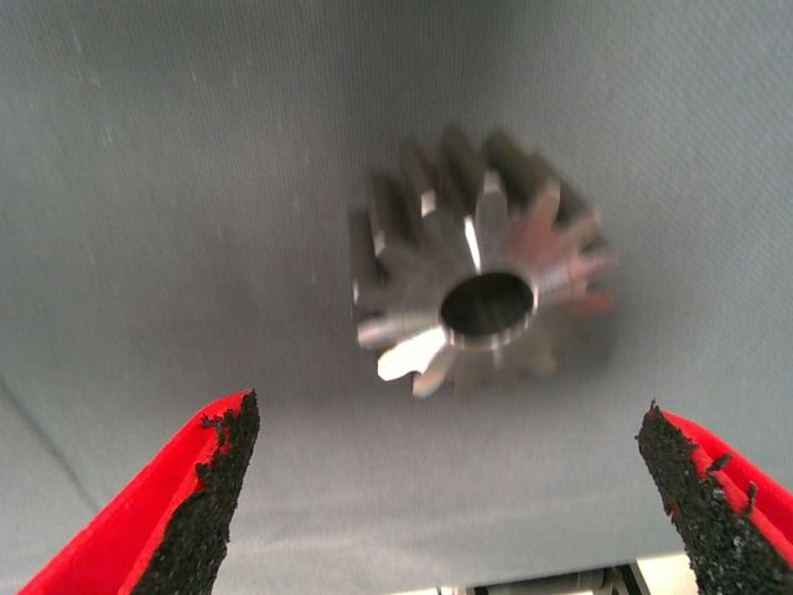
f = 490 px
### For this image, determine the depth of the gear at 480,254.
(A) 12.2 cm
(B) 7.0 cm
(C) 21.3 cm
(B)

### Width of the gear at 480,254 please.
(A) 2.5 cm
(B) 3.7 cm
(B)

